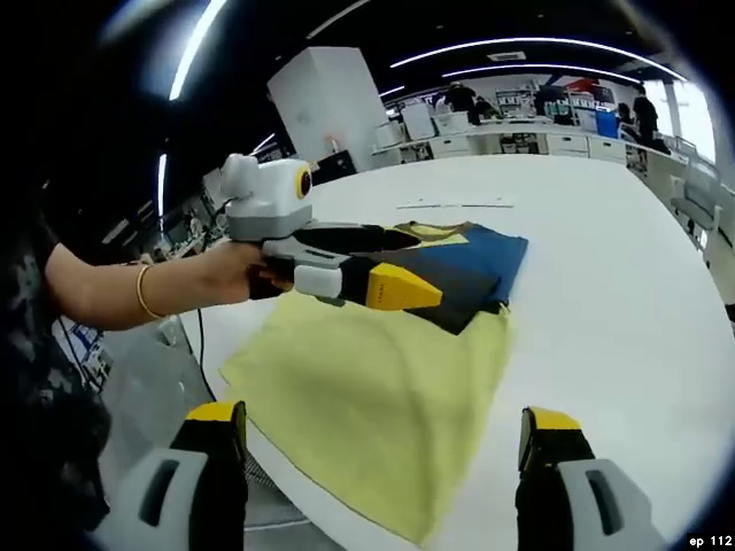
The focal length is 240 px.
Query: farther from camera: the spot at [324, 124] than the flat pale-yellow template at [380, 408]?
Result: yes
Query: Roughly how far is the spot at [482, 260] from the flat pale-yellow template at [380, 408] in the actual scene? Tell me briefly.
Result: It comes to 0.231 m.
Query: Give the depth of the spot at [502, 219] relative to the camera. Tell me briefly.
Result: It's 0.390 m away.
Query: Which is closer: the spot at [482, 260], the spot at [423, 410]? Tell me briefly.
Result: I'd say the spot at [423, 410].
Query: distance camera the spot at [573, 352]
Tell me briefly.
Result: Estimated at 0.170 m.
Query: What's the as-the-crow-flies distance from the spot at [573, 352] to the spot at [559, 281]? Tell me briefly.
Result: It comes to 0.106 m.
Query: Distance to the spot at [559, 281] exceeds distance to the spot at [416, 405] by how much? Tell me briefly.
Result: About 0.043 m.
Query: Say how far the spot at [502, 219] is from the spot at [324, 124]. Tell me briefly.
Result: They're about 2.837 m apart.
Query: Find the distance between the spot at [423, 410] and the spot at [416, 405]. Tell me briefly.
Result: 0.008 m or so.
